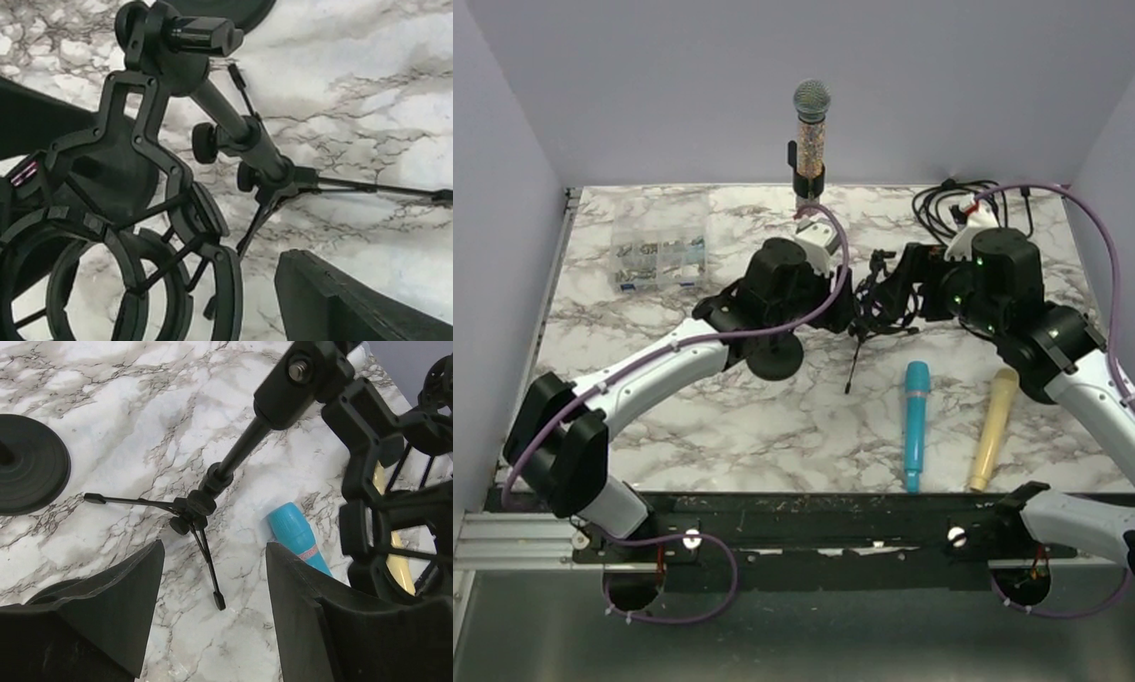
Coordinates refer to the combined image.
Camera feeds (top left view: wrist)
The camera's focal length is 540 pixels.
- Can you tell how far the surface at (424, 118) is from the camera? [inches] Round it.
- 16 inches.
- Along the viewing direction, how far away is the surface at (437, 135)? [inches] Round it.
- Its depth is about 16 inches.
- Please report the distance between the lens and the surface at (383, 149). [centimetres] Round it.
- Roughly 41 centimetres from the viewpoint.
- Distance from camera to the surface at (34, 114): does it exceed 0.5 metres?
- no
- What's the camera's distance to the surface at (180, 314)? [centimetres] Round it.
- The depth is 16 centimetres.
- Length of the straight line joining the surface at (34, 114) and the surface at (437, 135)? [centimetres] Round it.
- Around 28 centimetres, point to point.
